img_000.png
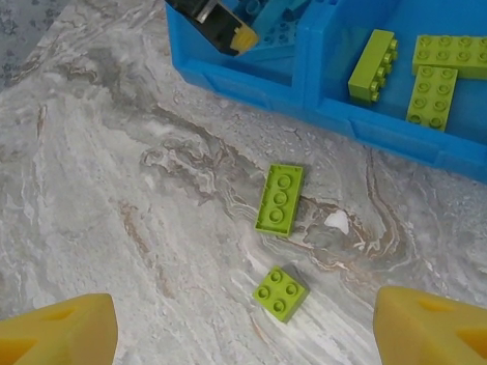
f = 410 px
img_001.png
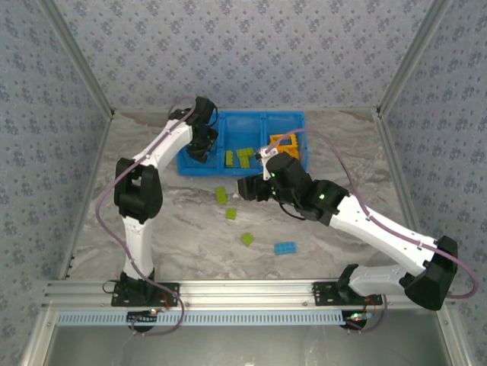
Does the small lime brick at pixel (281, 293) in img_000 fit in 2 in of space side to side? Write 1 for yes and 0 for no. 1
